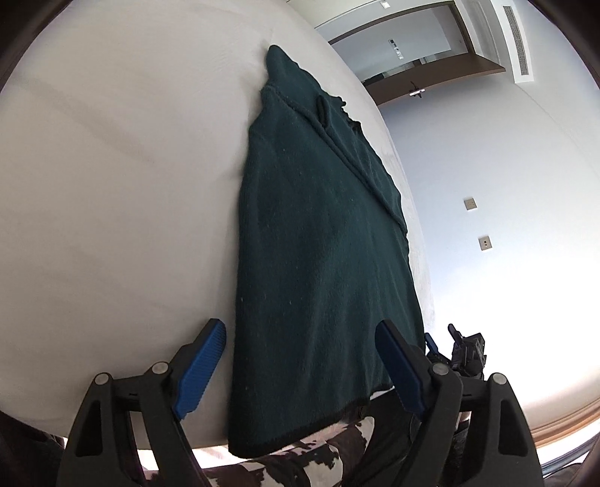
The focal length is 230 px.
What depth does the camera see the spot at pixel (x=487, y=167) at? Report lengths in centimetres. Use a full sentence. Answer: From the lens, the spot at pixel (x=487, y=167) is about 128.0 cm away.
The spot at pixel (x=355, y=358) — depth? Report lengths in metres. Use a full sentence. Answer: From the lens, the spot at pixel (x=355, y=358) is about 0.218 m away.
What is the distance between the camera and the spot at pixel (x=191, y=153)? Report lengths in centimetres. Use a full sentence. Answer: The range from the camera to the spot at pixel (x=191, y=153) is 13.4 cm.
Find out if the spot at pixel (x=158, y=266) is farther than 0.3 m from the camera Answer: No.
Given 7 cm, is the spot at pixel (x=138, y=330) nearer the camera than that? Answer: No.
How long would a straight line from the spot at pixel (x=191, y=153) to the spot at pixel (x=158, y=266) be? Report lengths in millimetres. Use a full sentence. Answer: The real-world distance between the spot at pixel (x=191, y=153) and the spot at pixel (x=158, y=266) is approximately 82 mm.
